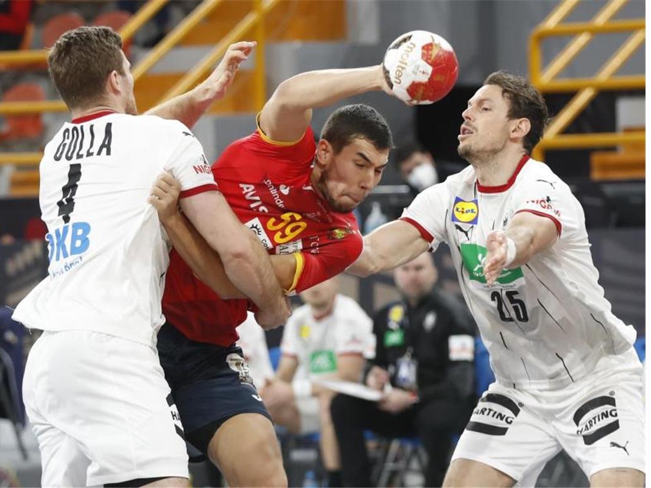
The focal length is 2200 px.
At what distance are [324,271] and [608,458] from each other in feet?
4.90

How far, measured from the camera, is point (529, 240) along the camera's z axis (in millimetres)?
8830

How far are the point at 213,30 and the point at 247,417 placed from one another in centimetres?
1278

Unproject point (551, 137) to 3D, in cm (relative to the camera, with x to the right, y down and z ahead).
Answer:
(187, -88, 1818)

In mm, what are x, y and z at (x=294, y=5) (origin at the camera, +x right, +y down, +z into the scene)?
(-319, -2420, 22327)

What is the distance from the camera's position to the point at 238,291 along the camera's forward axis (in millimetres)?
9109

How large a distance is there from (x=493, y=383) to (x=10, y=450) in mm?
8883

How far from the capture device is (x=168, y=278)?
9.55m

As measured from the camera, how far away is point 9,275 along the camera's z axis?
17822mm

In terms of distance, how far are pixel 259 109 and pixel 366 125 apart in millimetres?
10113

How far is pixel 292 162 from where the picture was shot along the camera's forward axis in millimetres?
9601

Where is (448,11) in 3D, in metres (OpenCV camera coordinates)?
(1.38, -2.60, 24.64)

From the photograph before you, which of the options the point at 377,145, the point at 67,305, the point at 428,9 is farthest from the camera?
the point at 428,9

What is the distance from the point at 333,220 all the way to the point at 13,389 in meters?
8.05

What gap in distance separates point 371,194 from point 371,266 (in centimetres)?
675

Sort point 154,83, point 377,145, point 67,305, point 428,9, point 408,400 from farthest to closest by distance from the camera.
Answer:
point 428,9, point 154,83, point 408,400, point 377,145, point 67,305

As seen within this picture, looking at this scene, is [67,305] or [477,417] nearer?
[67,305]

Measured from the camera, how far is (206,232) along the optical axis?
851 centimetres

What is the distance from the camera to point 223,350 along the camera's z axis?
382 inches

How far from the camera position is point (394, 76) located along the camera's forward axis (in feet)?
27.8

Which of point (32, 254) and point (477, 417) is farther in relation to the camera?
point (32, 254)

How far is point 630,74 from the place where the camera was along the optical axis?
23070 millimetres

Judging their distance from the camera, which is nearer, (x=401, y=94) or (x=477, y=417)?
(x=401, y=94)
